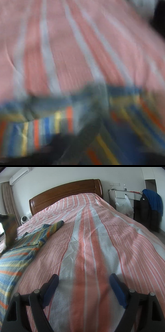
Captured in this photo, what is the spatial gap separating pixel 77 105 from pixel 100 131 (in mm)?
68

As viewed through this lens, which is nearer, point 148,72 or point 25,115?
point 25,115

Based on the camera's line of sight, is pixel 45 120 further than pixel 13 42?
No

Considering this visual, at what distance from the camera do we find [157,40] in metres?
0.51

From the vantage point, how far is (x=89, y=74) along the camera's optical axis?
0.34 m

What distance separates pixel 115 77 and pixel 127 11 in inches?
24.39

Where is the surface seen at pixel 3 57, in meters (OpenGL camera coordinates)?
(-0.214, 0.069, -0.340)

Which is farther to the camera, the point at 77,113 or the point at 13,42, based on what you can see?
the point at 13,42

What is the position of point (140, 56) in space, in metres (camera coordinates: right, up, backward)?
(0.176, 0.083, -0.408)

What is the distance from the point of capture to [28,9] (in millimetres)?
562

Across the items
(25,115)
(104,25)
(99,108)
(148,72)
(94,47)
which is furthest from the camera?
(104,25)

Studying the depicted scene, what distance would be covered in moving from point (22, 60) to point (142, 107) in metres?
0.31

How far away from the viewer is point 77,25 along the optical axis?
503 mm

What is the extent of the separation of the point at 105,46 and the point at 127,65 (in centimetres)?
9.7

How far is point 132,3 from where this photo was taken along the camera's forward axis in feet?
4.02

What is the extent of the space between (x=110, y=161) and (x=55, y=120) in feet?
0.40

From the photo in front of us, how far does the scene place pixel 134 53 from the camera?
0.41 meters

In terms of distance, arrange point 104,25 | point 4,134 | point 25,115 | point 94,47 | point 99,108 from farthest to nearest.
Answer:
1. point 104,25
2. point 94,47
3. point 99,108
4. point 25,115
5. point 4,134

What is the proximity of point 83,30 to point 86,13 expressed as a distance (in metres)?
0.18

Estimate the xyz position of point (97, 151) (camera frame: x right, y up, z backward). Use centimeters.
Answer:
(2.5, -11.8, -22.2)

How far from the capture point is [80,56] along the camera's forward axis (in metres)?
0.38

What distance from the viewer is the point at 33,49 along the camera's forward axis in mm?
374

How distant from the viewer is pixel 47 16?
0.53 metres
